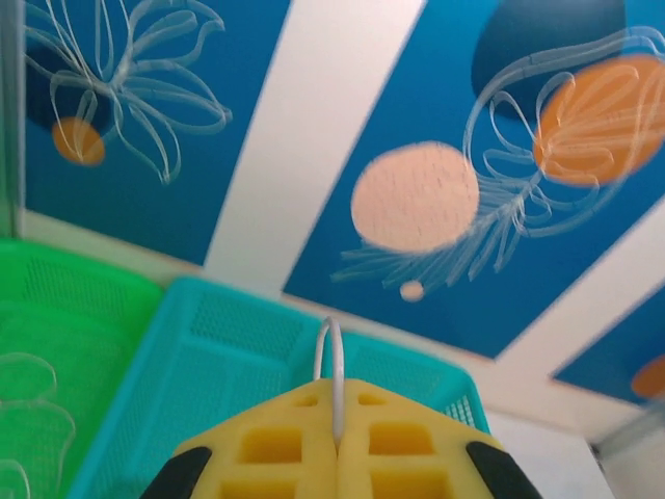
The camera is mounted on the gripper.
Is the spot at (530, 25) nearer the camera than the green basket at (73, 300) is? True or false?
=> True
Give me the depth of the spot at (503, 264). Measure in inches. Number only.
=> 24
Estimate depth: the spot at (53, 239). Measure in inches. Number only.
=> 23
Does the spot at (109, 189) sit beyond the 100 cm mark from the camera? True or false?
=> False
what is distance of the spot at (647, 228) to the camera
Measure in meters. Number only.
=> 0.58
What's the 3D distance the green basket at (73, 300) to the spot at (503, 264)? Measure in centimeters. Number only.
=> 64
